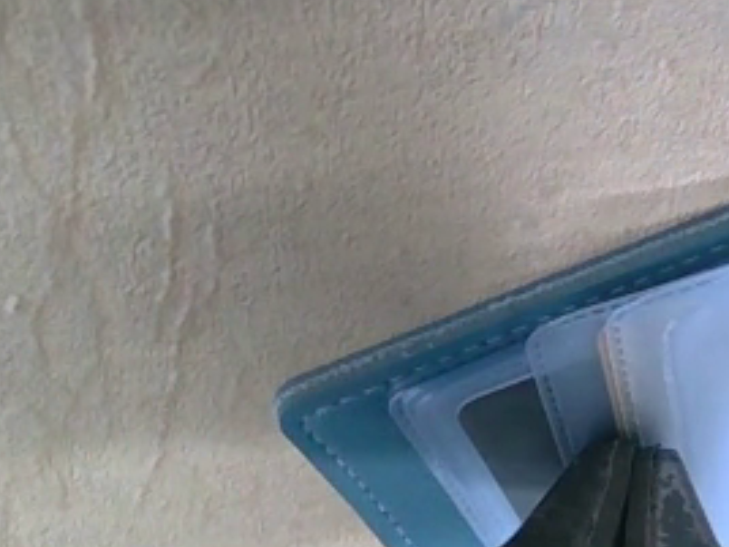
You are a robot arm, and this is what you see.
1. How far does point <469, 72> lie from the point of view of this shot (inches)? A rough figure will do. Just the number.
4
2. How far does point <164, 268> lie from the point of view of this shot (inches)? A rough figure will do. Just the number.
5
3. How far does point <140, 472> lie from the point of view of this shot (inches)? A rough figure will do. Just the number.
6
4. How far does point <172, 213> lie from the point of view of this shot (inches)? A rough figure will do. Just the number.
5
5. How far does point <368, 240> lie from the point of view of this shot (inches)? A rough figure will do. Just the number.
5
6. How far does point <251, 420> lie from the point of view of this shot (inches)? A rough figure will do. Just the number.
6
